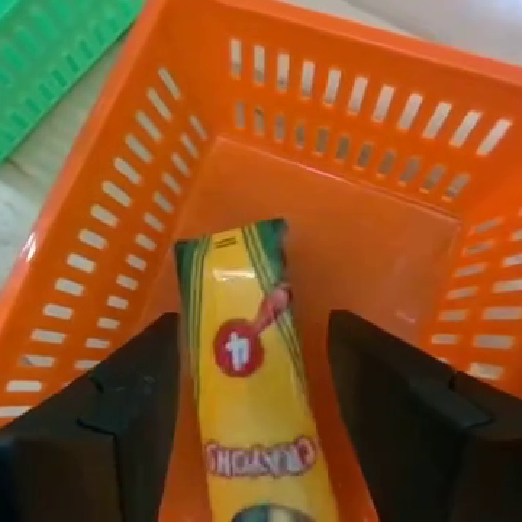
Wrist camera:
Relative to the fingertips, the closer of the yellow Crayola pack @ (x=238, y=419) and the orange tray @ (x=431, y=157) is the yellow Crayola pack.
